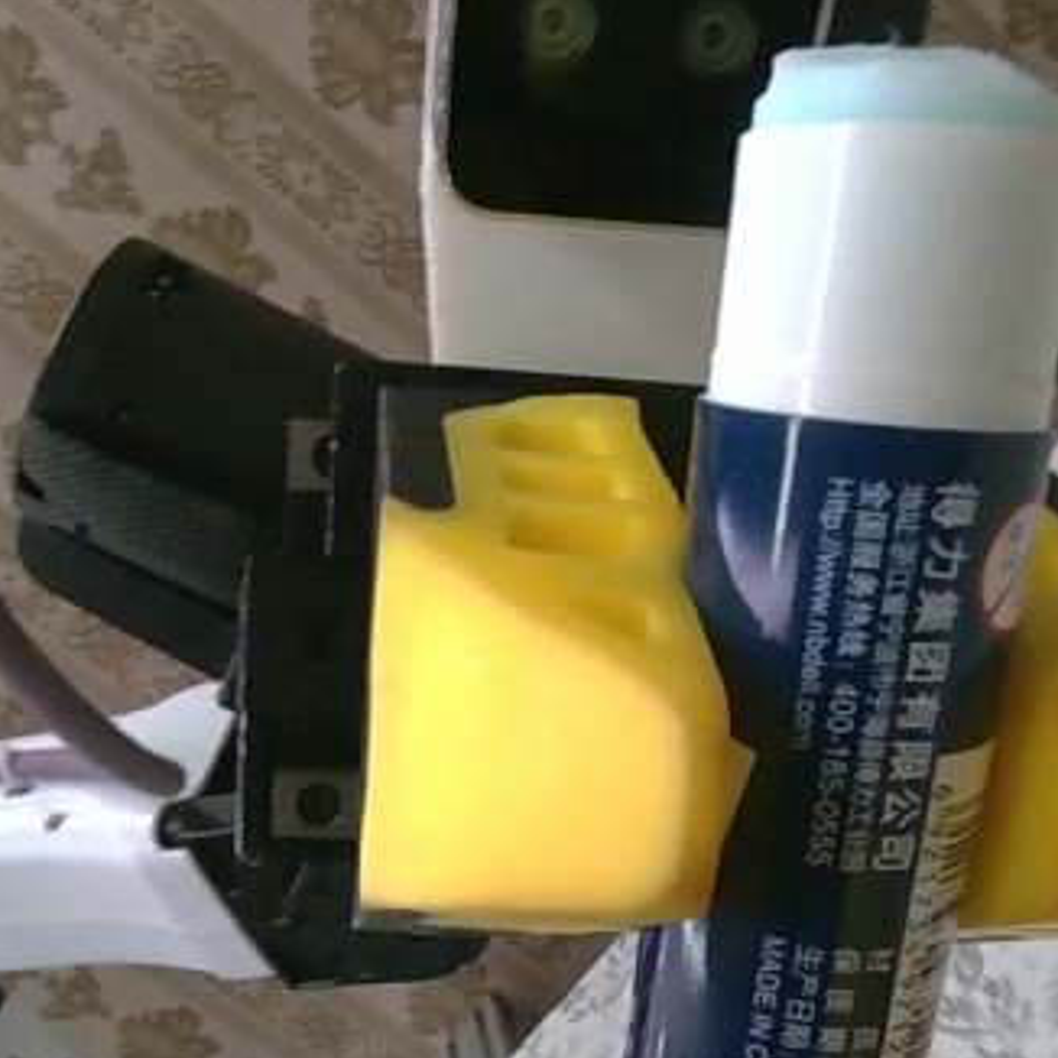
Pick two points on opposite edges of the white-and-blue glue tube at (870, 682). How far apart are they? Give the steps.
Actual size ≈ 2.0 cm
Endpoints: (719, 660), (995, 701)
Size in the image = √((995 − 719)² + (701 − 660)²) = 279 px
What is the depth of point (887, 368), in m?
0.080
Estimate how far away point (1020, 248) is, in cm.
7.9
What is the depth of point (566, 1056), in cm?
75.7
